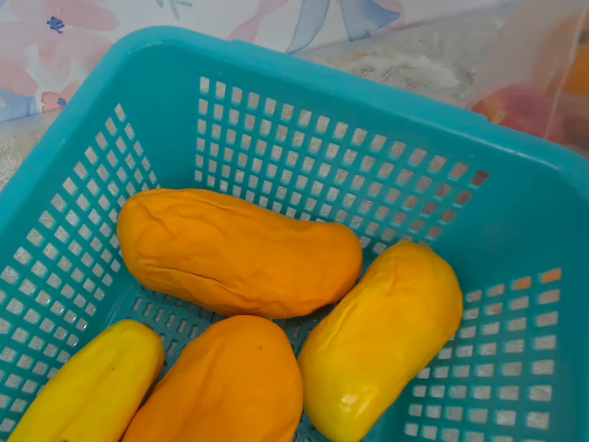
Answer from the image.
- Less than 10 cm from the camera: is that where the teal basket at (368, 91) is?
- No.
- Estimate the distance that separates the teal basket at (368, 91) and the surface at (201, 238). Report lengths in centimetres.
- The distance is about 11.4 cm.
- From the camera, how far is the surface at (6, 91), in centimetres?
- Estimated at 28.3 cm.
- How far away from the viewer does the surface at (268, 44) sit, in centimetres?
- About 37.9 cm.
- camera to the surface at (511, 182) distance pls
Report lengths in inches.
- About 8.6 in from the camera.
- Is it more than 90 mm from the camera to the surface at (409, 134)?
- Yes.
